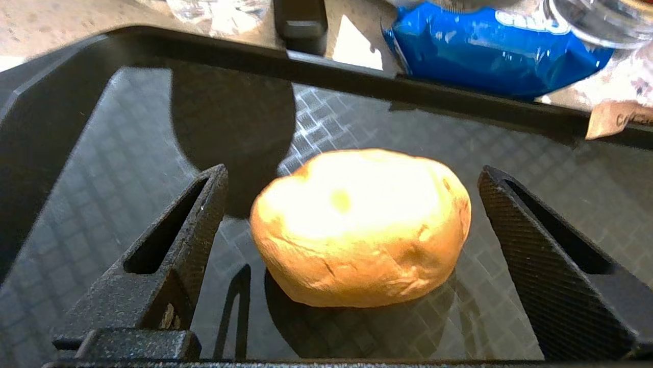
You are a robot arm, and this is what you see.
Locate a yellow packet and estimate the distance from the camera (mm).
not in frame
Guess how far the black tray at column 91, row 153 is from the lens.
168 mm
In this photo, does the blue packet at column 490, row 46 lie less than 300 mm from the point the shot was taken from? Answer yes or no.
yes
